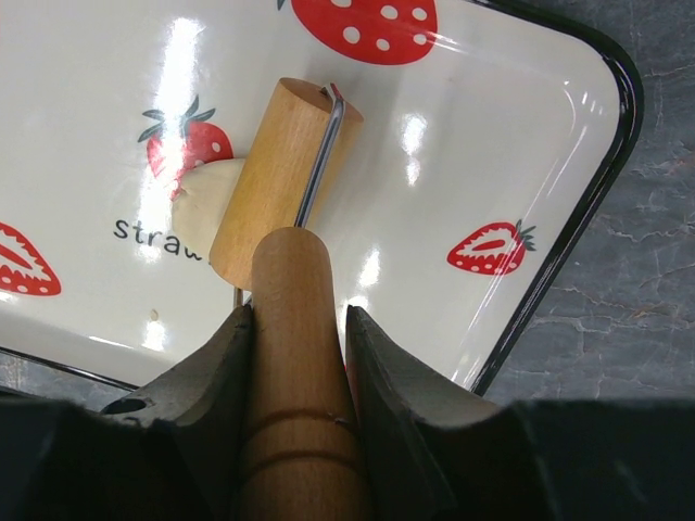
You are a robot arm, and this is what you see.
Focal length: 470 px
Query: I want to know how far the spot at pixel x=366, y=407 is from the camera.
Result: Roughly 10.1 centimeters.
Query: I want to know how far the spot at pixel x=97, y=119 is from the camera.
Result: Roughly 23.0 centimeters.
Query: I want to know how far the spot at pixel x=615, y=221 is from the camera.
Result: Roughly 25.3 centimeters.
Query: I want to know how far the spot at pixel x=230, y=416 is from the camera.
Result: Roughly 9.6 centimeters.
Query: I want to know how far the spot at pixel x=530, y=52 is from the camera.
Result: Roughly 21.3 centimeters.
